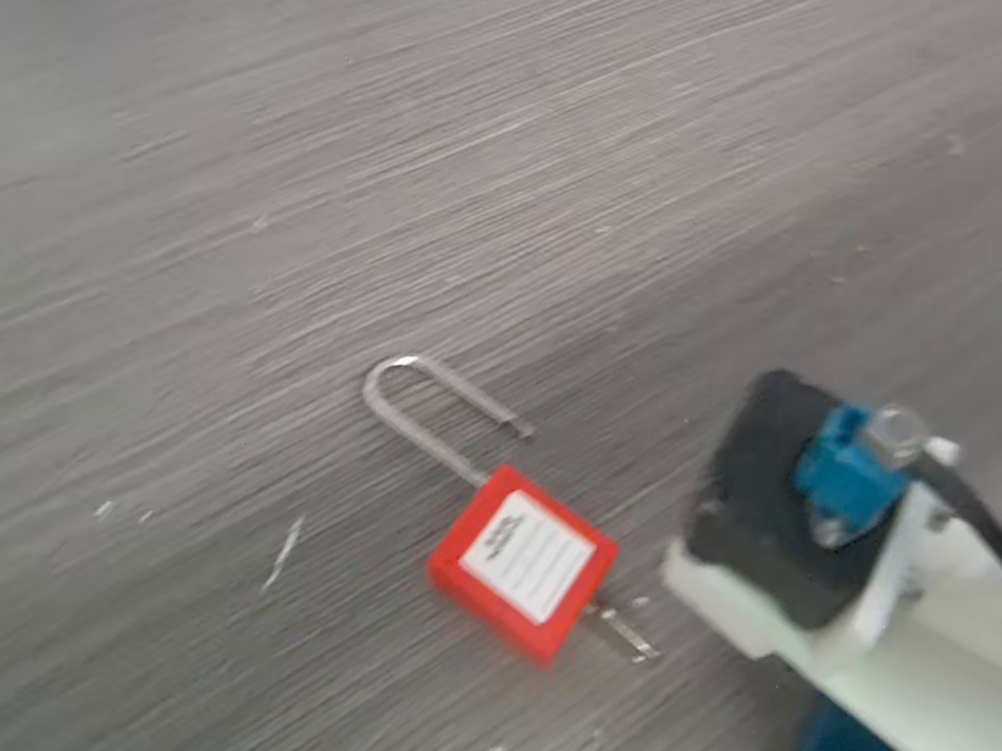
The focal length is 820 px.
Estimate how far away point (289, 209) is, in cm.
32.3
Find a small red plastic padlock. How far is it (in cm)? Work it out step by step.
Position in the image: (520, 562)
Edges: (430, 571), (541, 490)
Size in pixels = √((541 - 430)² + (571 - 490)²) = 137 px
Actual size ≈ 4.1 cm
Depth = focal length × actual size / size in pixels = 820 × 4.1 / 137 = 24.5 cm
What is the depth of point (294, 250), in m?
0.314
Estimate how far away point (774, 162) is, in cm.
37.3
